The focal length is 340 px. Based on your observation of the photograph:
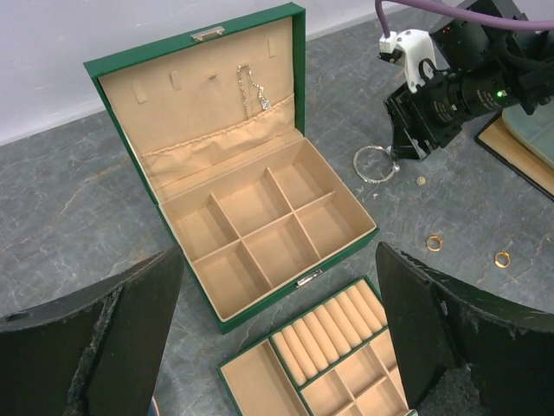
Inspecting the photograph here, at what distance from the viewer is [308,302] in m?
0.439

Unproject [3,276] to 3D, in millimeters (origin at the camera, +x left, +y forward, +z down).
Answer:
(347, 417, 83)

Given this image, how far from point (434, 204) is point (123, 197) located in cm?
46.9

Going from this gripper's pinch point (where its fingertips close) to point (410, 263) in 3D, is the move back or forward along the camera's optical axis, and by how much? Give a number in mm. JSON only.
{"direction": "back", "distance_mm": 34}

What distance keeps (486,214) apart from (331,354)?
1.112 feet

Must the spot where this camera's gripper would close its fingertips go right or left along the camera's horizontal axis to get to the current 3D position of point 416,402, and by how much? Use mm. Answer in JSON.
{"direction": "right", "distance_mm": 44}

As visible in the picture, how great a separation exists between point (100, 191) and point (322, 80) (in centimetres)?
42.6

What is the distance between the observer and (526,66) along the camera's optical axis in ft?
1.044

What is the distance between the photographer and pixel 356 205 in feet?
1.474

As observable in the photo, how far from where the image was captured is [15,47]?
44.0 centimetres

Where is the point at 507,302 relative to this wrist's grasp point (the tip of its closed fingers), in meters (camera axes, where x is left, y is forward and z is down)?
(-0.059, -0.064, 0.005)

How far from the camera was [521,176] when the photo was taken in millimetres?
574

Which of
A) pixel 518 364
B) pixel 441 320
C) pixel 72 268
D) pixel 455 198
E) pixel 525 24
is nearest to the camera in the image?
pixel 518 364

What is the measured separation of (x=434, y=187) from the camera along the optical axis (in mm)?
546

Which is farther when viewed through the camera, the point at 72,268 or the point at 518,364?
the point at 72,268

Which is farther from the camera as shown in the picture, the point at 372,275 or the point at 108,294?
the point at 372,275

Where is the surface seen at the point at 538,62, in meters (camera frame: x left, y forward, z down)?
(-0.239, 0.313, -0.136)

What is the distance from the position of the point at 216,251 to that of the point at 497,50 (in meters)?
0.370

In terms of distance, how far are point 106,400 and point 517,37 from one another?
416 millimetres

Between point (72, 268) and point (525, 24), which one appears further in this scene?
point (72, 268)

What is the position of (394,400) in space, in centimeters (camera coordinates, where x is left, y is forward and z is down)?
(-13.0, 39.0, 22.2)

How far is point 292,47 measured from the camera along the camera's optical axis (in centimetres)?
40.7

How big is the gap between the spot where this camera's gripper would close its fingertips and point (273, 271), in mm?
306

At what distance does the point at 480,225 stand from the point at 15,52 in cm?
70.3

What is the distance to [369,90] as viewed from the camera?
2.083ft

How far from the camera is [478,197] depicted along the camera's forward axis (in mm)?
546

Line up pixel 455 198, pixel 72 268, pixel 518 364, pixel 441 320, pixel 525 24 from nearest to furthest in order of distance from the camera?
1. pixel 518 364
2. pixel 441 320
3. pixel 525 24
4. pixel 72 268
5. pixel 455 198
